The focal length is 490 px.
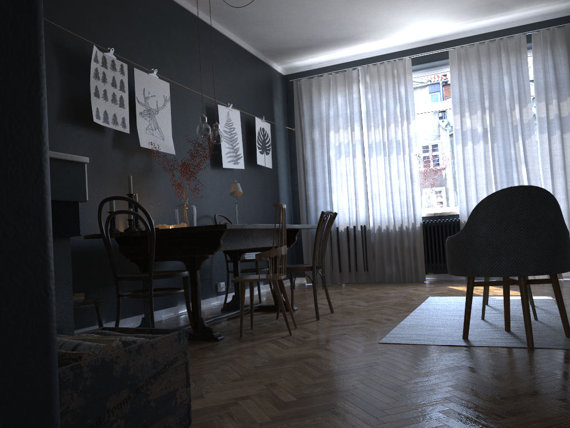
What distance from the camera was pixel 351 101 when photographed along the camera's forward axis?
252 inches

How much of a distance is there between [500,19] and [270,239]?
157 inches

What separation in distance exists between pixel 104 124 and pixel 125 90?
393 mm

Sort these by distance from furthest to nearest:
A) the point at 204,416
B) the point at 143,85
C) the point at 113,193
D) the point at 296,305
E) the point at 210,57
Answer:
the point at 210,57
the point at 296,305
the point at 143,85
the point at 113,193
the point at 204,416

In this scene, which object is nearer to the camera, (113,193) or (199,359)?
(199,359)

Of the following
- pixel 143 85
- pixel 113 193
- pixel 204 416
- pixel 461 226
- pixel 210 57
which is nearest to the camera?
pixel 204 416

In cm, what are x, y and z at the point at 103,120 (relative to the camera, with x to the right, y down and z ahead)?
(-134, -75, 363)

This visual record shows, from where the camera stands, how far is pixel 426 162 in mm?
6400

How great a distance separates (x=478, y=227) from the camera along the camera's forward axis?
2571 millimetres

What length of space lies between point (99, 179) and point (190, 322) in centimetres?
134

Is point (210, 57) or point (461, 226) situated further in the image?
point (461, 226)

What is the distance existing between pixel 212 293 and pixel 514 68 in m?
4.23

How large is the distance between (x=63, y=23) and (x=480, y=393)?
3.47 m

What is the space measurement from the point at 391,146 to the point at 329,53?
1.48 m

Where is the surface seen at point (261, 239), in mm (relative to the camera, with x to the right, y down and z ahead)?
(-179, 140, 3831)

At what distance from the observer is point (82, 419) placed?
1256 mm

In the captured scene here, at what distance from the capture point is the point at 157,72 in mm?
4404

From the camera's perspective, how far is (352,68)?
21.0 feet

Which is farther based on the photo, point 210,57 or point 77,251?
point 210,57

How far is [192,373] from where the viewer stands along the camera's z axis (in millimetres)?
2364

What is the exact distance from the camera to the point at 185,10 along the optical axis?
16.0ft

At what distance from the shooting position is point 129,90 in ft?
13.3

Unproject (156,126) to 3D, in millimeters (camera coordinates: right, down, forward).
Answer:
(-1092, -810, 4183)
